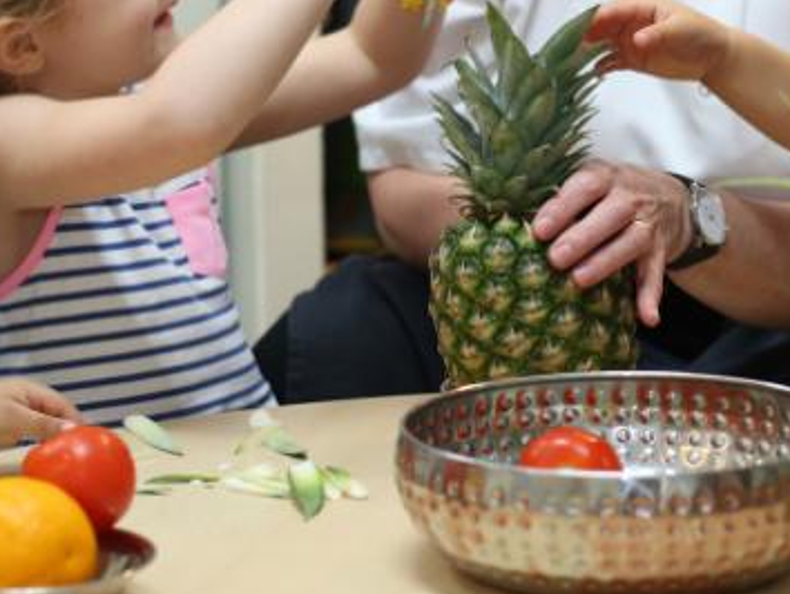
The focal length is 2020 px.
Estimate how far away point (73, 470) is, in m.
1.200
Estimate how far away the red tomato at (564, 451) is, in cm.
118.8
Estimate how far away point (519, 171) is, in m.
1.527
